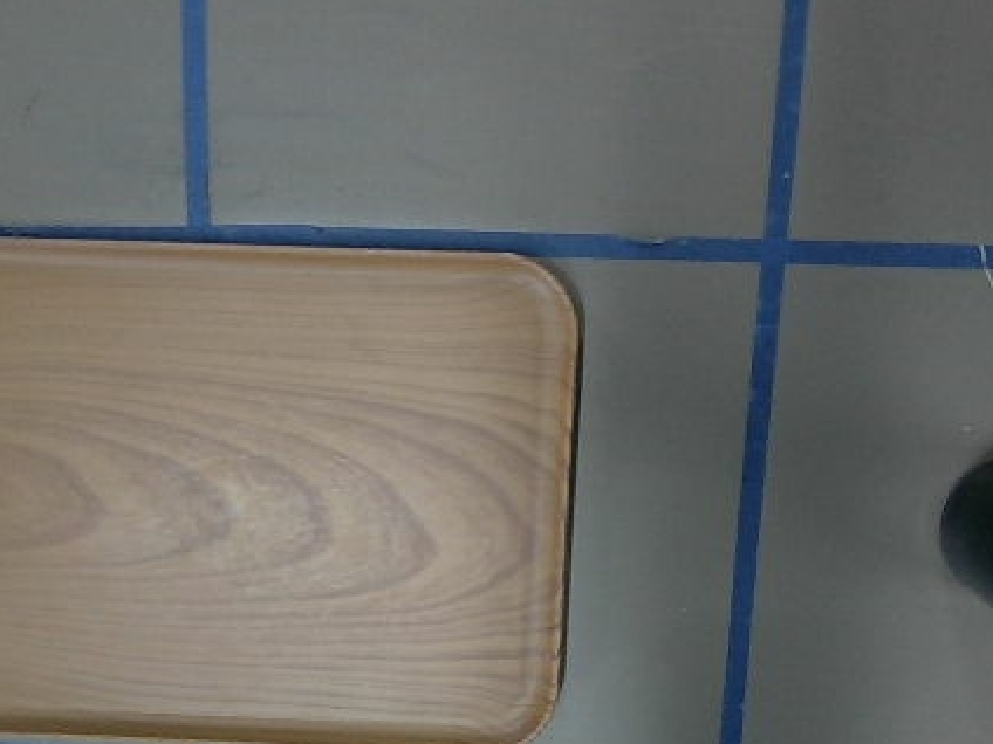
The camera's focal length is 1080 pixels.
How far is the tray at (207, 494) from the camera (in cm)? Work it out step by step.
Actual size ≈ 22.1 cm
Edges: (203, 739), (219, 247)
Size in pixels = √((219 − 203)² + (739 − 247)²) = 492 px
Distance from the camera = focal length × actual size ÷ size in pixels = 1080 × 22.1 ÷ 492 = 48.5 cm
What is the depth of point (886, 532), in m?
0.472
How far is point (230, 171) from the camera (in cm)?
44.9
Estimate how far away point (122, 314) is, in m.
0.461
